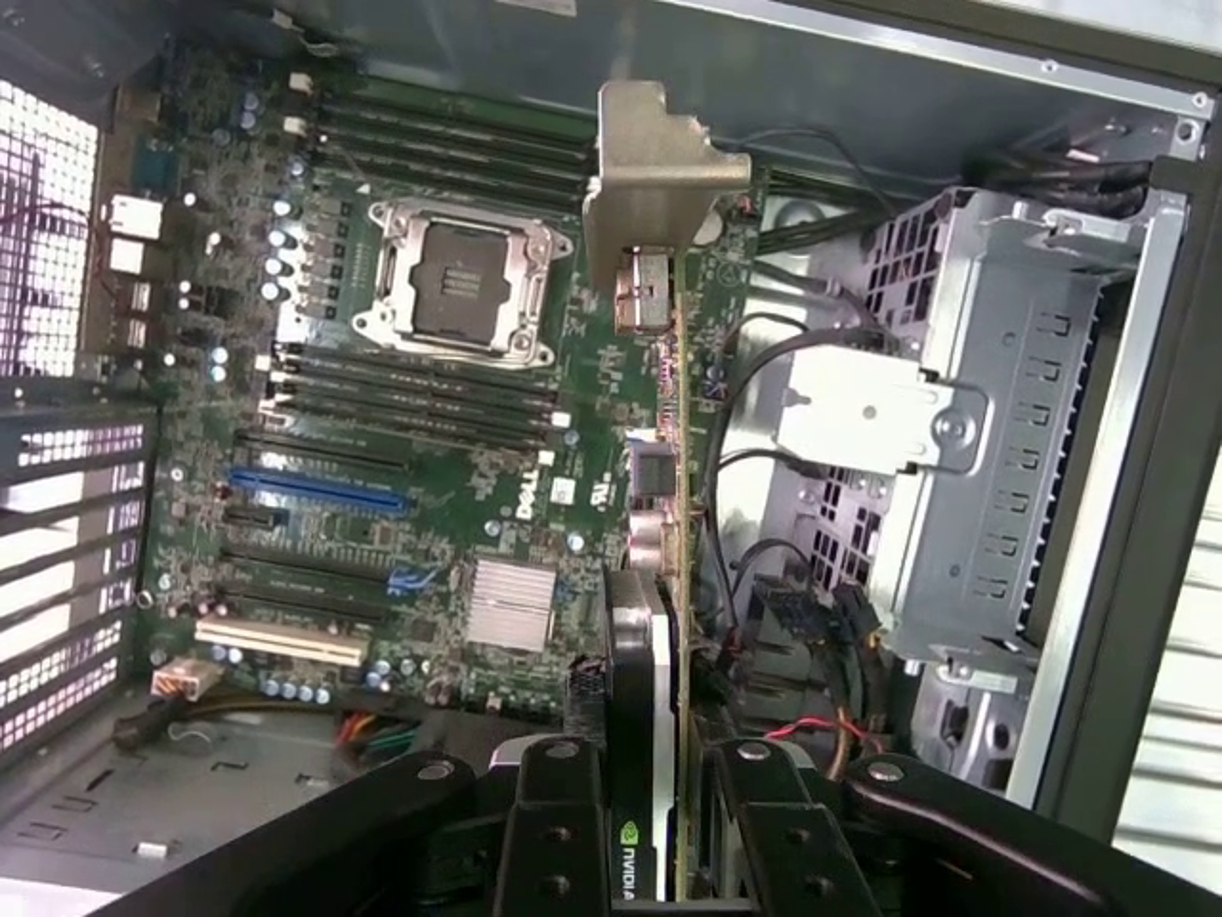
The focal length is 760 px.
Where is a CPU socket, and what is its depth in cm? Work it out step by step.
Pixel: (461, 291)
Endpoints: (379, 269), (545, 296)
Apparent size = √((545 - 379)² + (296 - 269)²) = 168 px
True size ≈ 8.4 cm
Distance = focal length × true size / apparent size = 760 × 8.4 / 168 = 38.0 cm
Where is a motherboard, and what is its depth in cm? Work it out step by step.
Pixel: (409, 405)
Endpoints: (356, 684), (463, 96)
Apparent size = √((463 - 356)² + (684 - 96)²) = 598 px
True size ≈ 30.6 cm
Distance = focal length × true size / apparent size = 760 × 30.6 / 598 = 38.9 cm
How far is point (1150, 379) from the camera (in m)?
0.244
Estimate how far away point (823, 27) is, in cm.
22.9
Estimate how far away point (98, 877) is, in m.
0.266
